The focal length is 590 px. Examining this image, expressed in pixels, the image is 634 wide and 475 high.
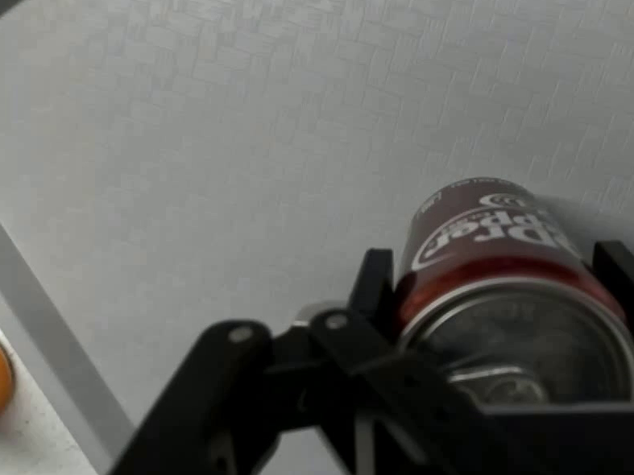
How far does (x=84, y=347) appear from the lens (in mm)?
309

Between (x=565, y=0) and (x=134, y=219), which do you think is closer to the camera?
(x=565, y=0)

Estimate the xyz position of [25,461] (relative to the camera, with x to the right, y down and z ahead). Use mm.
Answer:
(-155, 120, 341)

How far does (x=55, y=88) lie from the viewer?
0.276m

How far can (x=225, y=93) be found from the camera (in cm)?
25.7

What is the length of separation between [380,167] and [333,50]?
5.2 cm

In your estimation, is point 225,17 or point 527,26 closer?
point 527,26

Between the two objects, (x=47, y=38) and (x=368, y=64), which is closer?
(x=368, y=64)

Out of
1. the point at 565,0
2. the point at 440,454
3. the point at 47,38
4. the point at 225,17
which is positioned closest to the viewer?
the point at 440,454

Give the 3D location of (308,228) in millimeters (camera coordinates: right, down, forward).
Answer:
(-3, -4, 263)

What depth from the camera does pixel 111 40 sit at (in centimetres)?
26.4

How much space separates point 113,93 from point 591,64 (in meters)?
0.203

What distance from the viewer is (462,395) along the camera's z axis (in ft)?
0.285

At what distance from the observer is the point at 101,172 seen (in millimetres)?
282

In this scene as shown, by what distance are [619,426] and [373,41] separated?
0.607ft

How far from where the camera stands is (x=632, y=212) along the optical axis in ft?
0.737

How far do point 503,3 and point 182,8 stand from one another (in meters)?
0.133

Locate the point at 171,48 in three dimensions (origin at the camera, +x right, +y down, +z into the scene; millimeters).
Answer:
(-61, -81, 258)

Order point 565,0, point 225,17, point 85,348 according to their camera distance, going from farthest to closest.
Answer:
1. point 85,348
2. point 225,17
3. point 565,0

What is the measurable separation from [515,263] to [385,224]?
0.127 metres

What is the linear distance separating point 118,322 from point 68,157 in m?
0.082

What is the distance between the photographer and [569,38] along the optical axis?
0.215 metres

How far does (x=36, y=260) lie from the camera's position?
302mm
